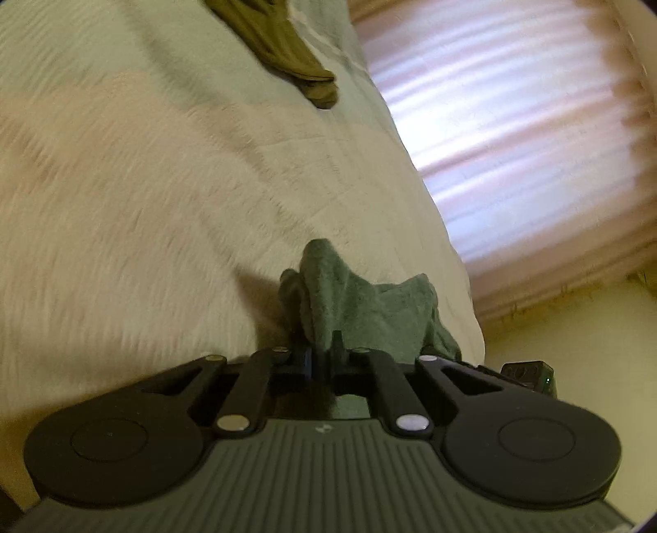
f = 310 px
Quick one: depth of pixel x=430, y=120?
About 1665 millimetres.
What is the distance between the camera and pixel x=117, y=309?
About 73 millimetres.
I wonder if pixel x=477, y=340 is further away from the camera than pixel x=430, y=260. Write 1 for yes and 0 for no.
1
In this picture, how far from the camera is pixel x=204, y=143?
About 132 millimetres.
Could you estimate how far pixel x=478, y=162 is from the camera?
About 1708 millimetres.
